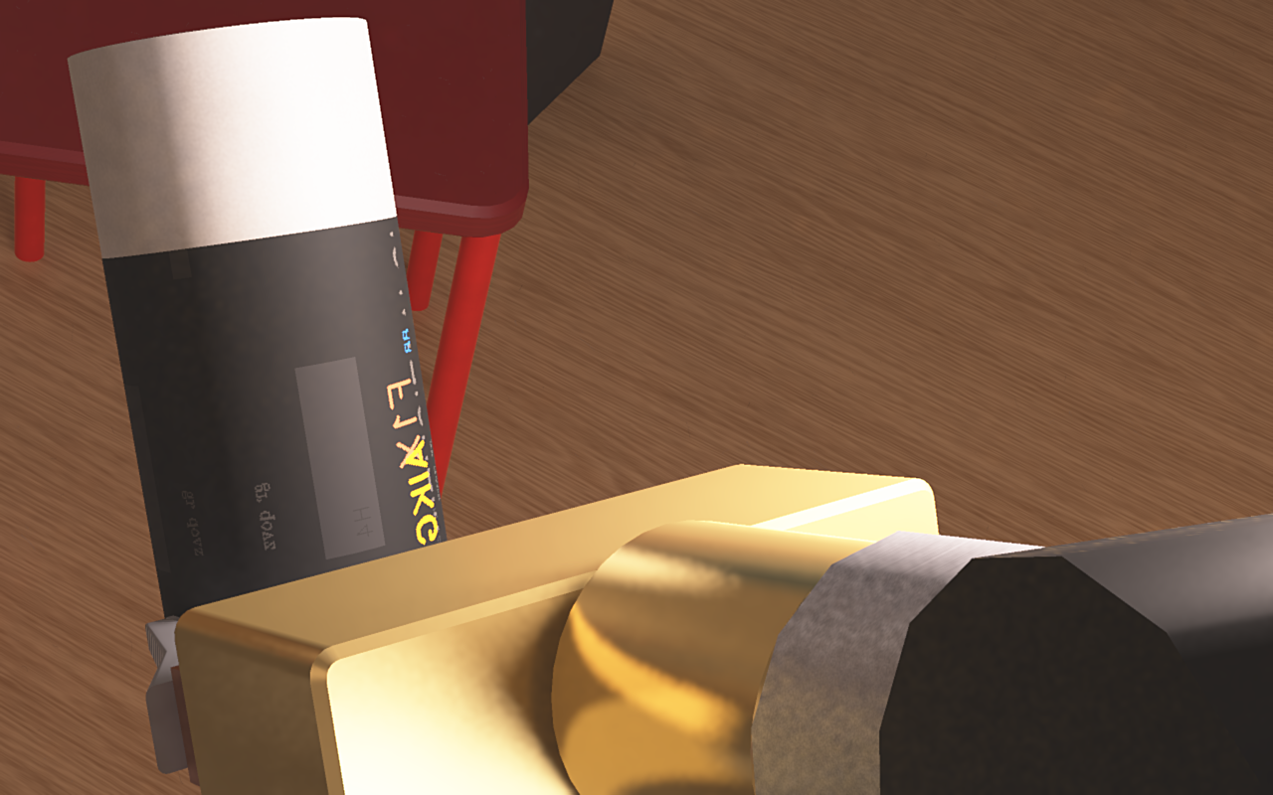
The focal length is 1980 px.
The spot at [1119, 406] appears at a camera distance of 2.15 m.
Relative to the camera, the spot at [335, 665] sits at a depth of 0.28 m.
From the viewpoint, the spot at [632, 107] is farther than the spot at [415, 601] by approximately 2.03 m.
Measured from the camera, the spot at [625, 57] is 2.40 m away.
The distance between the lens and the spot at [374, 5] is 1.57 m.
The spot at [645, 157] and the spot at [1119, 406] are 0.60 m apart.
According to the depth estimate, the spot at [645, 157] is 2.27 m from the camera.
